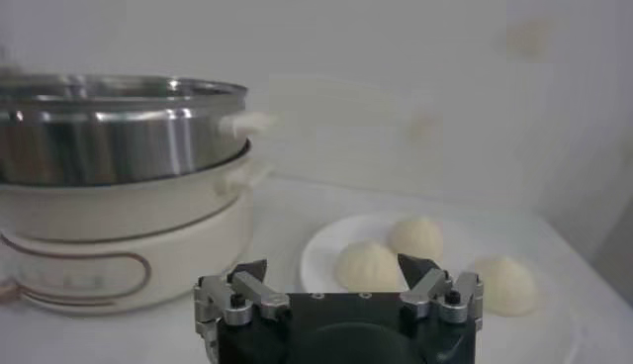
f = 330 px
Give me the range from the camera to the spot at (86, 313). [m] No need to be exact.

0.30

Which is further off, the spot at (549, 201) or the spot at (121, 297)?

spot at (549, 201)

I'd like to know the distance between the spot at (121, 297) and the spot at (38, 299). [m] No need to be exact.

0.08

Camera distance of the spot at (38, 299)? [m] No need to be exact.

0.30

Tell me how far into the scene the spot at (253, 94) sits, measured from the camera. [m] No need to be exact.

0.69

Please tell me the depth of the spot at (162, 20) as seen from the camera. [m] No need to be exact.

0.69

